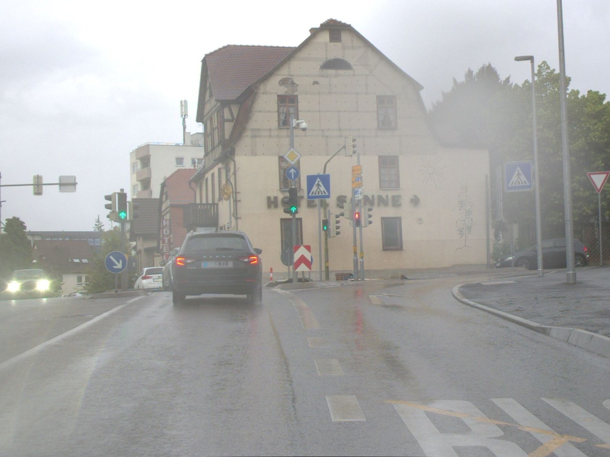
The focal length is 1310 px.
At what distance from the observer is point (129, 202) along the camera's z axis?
39.4m

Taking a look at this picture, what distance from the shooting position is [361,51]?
213 feet

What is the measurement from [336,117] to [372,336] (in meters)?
27.1

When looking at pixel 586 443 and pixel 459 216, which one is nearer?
pixel 586 443

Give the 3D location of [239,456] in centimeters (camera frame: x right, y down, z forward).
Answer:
(-42, 147, 848)

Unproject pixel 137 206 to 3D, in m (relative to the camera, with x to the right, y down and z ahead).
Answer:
(-5.03, -0.64, 39.27)

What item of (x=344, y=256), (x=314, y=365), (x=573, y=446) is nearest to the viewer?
(x=573, y=446)

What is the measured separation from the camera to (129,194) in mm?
39295

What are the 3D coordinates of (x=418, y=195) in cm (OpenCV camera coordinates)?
(562, -161, 6490)

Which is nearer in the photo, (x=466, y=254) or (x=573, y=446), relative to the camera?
(x=573, y=446)

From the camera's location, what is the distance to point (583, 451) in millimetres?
8452

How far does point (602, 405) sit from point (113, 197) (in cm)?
2569

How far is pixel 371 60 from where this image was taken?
2555 inches

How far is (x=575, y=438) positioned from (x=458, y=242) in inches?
2223

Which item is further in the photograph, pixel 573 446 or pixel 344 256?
pixel 344 256

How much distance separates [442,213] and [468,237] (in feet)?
5.93

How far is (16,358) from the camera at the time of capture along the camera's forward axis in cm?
1509

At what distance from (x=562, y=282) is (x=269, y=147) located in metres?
33.7

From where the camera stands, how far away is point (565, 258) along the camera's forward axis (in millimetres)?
35736

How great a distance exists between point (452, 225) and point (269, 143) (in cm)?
1005

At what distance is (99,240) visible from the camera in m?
35.1

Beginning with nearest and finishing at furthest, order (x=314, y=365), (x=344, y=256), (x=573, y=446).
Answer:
(x=573, y=446) → (x=314, y=365) → (x=344, y=256)

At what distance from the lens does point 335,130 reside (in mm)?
64264
